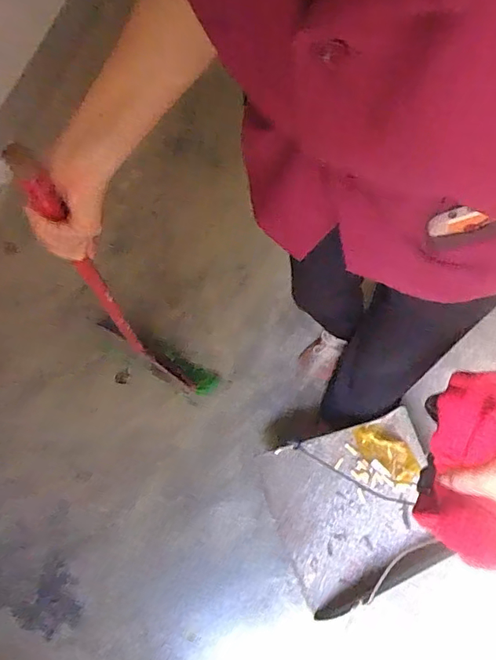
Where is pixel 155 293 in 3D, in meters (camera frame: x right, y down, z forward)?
(-0.227, -0.089, 1.181)

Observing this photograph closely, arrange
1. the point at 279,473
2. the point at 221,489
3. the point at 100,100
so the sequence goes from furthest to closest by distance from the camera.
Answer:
the point at 221,489, the point at 279,473, the point at 100,100

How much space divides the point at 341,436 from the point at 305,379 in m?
0.205

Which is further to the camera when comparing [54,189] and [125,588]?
[125,588]

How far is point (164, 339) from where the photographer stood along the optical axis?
1.211m

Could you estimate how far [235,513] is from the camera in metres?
1.071

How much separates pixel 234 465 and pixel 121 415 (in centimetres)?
30.0

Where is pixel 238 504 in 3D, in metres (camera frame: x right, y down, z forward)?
(-0.020, 0.391, 1.082)

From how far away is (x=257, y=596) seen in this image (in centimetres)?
101.0

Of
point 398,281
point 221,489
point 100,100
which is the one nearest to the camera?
point 100,100

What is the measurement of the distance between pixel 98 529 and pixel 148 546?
0.470 feet

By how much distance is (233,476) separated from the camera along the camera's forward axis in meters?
1.114

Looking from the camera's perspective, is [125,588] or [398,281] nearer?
[398,281]

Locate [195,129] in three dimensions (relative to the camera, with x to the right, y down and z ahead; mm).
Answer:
(-137, -517, 1246)

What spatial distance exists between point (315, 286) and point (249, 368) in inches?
17.26

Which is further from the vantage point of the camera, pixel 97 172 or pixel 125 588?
pixel 125 588

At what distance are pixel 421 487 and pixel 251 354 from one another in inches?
28.25

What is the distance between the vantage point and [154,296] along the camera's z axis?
46.47 inches

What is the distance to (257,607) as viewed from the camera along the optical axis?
100.2 centimetres

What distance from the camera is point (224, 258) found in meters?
1.334

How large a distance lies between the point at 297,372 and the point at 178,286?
37.2 centimetres

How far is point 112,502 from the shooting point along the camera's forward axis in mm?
1108

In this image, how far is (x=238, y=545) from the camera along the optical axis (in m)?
1.053
